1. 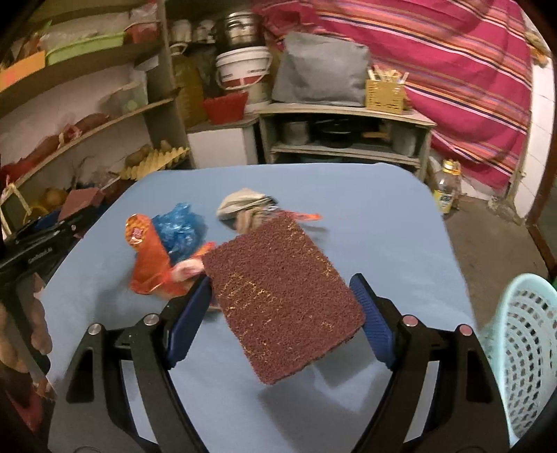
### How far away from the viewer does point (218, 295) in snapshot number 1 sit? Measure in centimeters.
roughly 10.6 cm

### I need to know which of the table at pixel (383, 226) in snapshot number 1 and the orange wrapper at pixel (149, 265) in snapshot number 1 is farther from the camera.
the table

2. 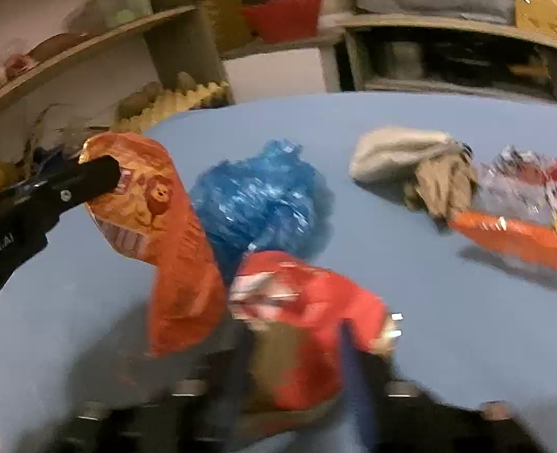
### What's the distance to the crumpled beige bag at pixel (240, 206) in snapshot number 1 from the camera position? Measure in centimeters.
roughly 31.6 cm

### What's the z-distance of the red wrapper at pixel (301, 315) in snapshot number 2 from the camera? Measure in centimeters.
roughly 12.9 cm

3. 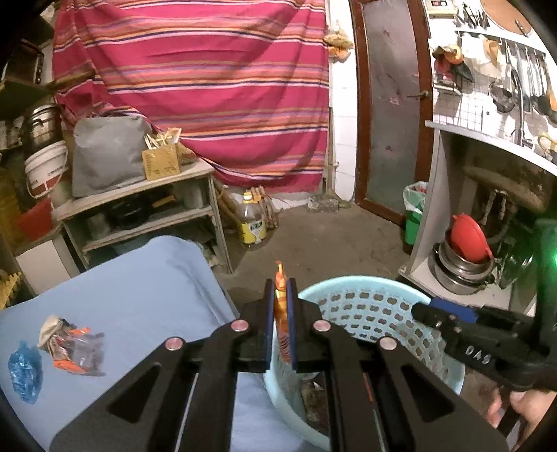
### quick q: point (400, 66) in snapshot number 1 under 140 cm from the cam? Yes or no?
yes

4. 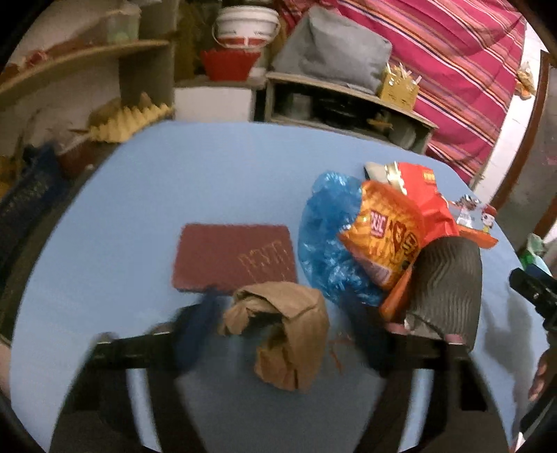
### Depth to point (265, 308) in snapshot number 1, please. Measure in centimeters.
roughly 9.9 cm

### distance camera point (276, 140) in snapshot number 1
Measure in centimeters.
roughly 101.9 cm

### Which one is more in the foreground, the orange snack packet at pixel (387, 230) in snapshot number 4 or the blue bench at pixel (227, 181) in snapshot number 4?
the orange snack packet

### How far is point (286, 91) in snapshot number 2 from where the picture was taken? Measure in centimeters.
roughly 83.6 cm

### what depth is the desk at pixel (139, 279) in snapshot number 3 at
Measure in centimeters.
roughly 33.7 cm

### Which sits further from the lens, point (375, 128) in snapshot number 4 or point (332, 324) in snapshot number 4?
point (375, 128) in snapshot number 4

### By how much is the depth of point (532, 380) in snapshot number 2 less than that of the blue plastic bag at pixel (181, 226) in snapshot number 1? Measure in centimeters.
18.7 cm

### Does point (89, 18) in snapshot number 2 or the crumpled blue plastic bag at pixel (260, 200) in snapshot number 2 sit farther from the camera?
point (89, 18) in snapshot number 2

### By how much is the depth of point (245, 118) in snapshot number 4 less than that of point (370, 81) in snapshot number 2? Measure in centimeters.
13.7 cm

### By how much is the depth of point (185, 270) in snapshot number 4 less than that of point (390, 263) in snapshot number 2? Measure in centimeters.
4.1 cm

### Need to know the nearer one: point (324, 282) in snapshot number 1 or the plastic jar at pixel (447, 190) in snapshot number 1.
point (324, 282) in snapshot number 1

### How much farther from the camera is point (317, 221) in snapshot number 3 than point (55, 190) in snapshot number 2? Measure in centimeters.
145.9 cm

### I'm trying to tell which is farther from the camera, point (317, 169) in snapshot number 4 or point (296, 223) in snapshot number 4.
point (317, 169) in snapshot number 4

